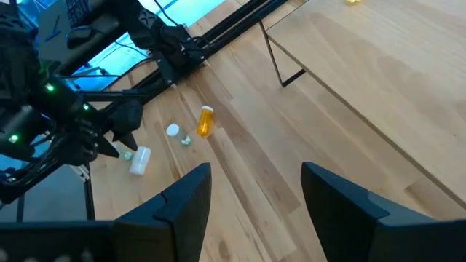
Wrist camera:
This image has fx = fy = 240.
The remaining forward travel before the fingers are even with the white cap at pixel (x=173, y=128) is 36.0 centimeters.
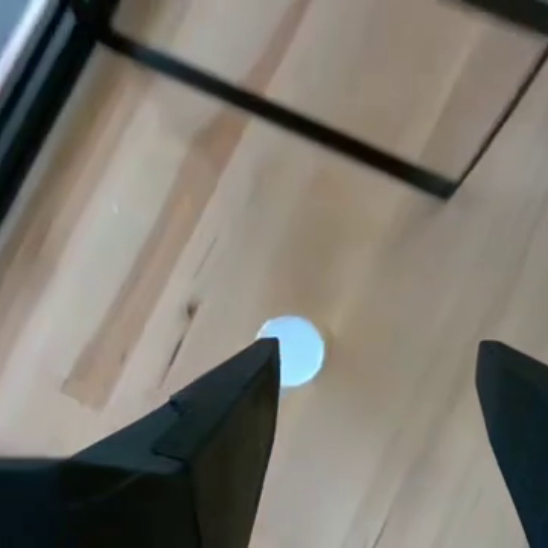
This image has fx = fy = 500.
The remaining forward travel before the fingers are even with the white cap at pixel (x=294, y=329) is 12.7 centimeters.
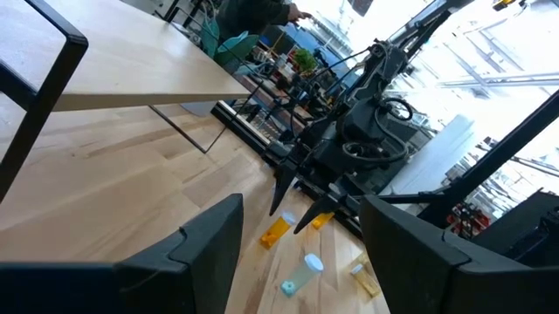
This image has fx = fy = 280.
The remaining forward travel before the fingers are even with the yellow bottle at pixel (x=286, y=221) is 27.9 centimeters.
